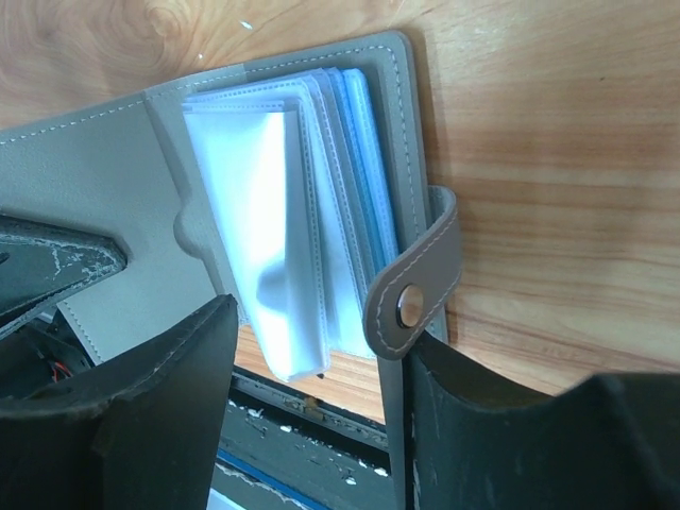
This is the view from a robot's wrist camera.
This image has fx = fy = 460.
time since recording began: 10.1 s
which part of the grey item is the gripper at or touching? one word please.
strap
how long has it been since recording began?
it's been 10.1 s since recording began.
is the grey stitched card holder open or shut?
it's open
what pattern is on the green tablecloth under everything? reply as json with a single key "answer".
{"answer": "there's no green tablecloth, the surface is bare light brown wood grain"}
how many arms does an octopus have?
an octopus has eight arms.
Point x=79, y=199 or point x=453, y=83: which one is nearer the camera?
Point x=453, y=83 is closest.
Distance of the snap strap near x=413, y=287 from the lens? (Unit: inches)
I'd say 3.9 in.
